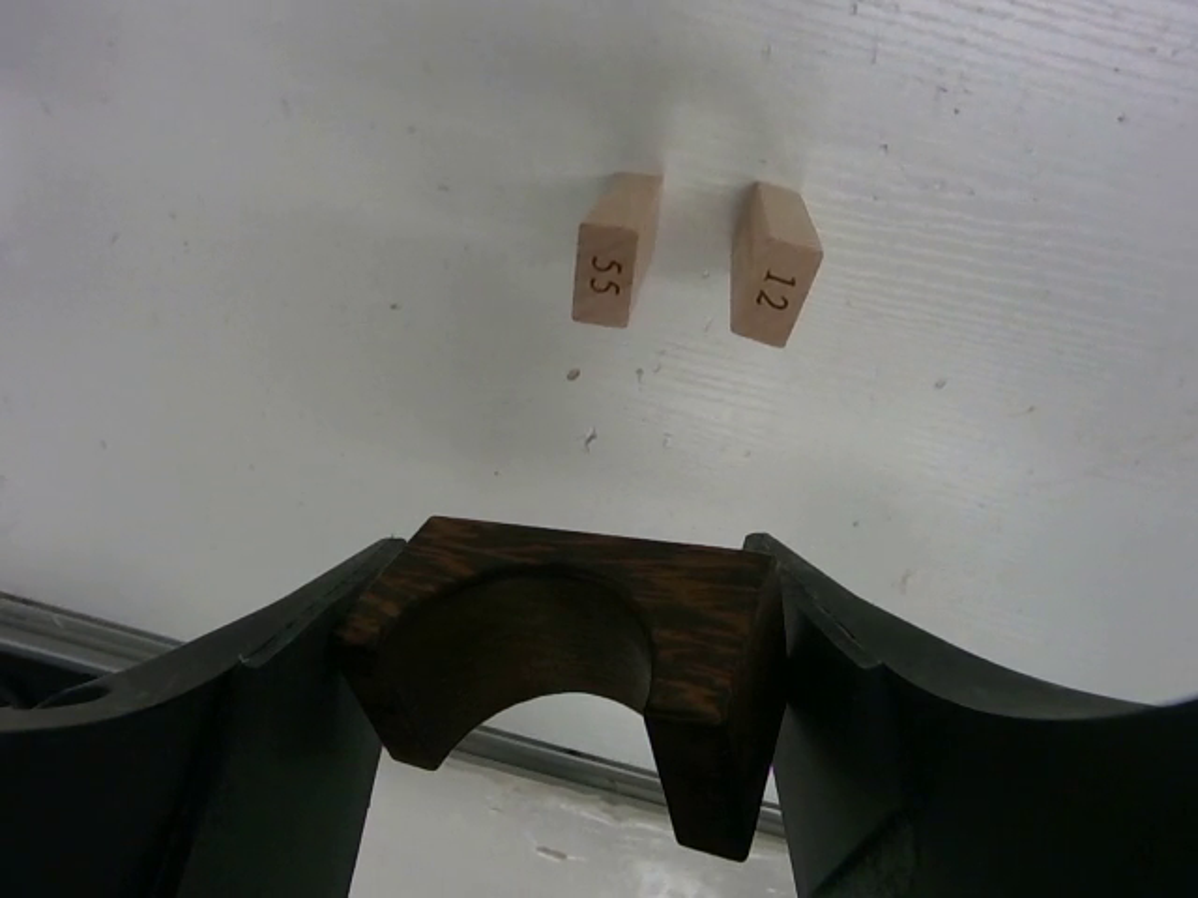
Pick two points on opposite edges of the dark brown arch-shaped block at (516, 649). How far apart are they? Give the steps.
Physical size: about 6.4 cm
Edge pixels: (353, 610), (780, 714)
Size in pixels = sqrt((780 - 353)^2 + (714 - 610)^2) = 439 px
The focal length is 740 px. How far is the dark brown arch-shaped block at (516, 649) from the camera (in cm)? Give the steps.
Distance from the camera = focal length * physical size / size in pixels = 740 * 6.4 / 439 = 10.8 cm
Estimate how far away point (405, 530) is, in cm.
32.3
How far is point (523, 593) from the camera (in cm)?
11.2
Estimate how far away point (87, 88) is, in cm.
24.8
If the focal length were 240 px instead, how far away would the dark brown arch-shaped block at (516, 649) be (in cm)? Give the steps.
Distance from the camera = focal length * physical size / size in pixels = 240 * 6.4 / 439 = 3.5 cm
